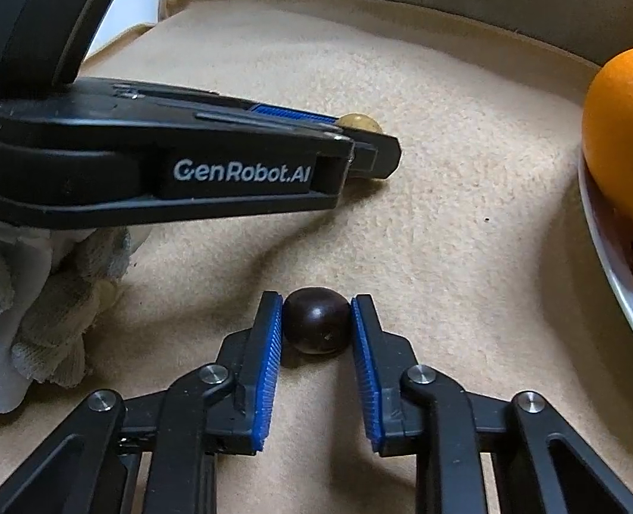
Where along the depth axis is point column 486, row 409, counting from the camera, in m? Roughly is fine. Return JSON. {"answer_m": 0.08}
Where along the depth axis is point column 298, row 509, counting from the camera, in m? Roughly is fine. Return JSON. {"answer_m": 0.10}
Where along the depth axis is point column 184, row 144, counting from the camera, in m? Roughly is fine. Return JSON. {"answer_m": 0.06}
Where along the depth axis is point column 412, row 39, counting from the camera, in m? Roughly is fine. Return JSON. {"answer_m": 0.21}
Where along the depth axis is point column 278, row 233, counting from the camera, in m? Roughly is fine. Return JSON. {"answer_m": 0.16}
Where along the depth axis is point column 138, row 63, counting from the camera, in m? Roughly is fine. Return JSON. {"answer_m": 0.27}
